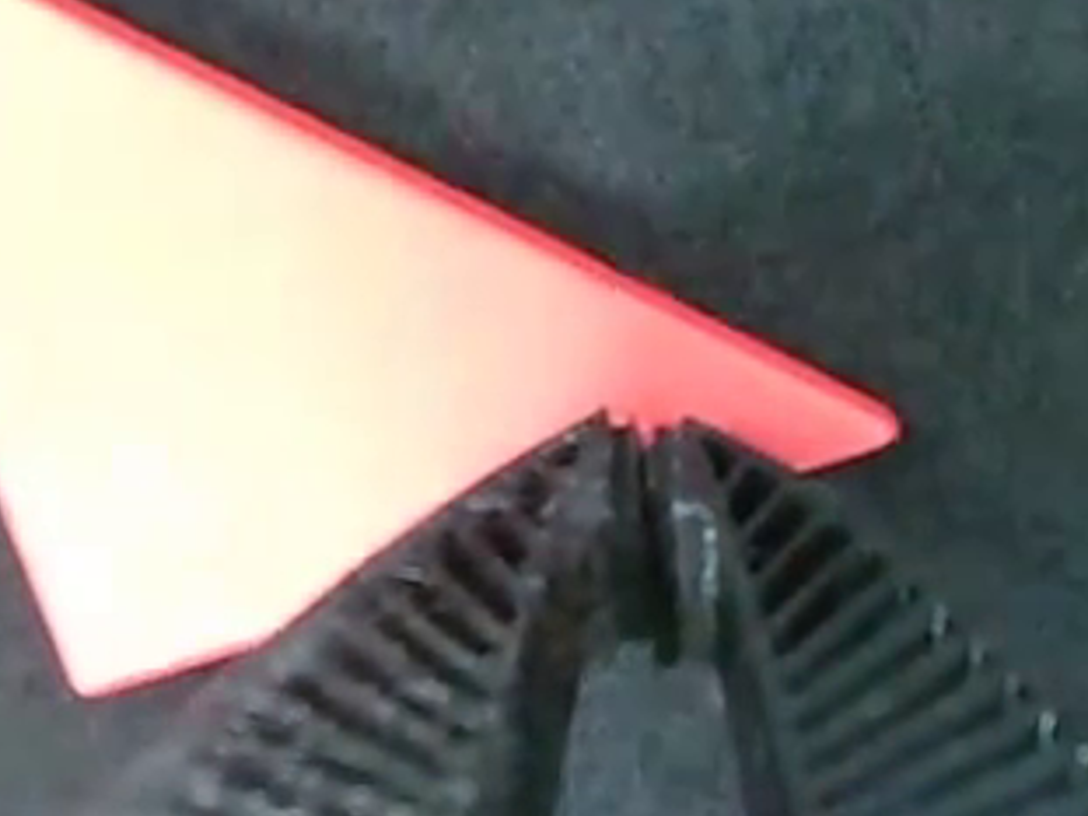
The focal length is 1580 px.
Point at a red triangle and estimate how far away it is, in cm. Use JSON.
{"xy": [236, 344], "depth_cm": 12.4}
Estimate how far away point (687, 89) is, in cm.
12.8
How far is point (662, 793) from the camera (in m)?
0.14
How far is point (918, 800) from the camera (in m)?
0.09
